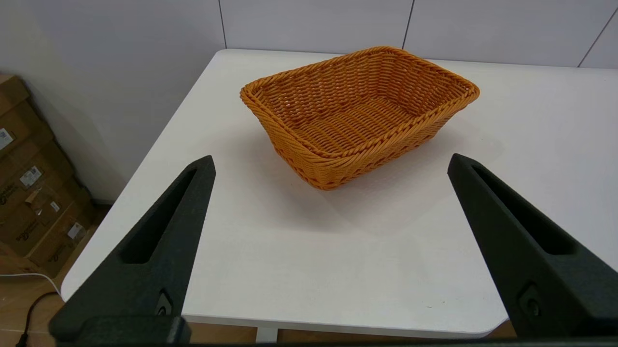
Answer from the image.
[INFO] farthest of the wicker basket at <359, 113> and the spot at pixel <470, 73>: the spot at pixel <470, 73>
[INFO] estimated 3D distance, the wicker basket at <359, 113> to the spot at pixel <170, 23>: 50 centimeters
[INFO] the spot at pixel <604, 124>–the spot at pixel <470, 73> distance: 26 centimeters
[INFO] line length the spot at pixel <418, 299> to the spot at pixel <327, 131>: 27 centimeters
